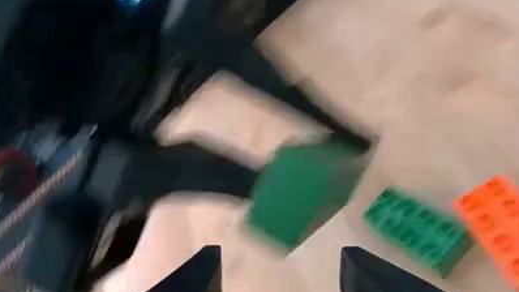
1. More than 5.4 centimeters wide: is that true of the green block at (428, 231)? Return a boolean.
False
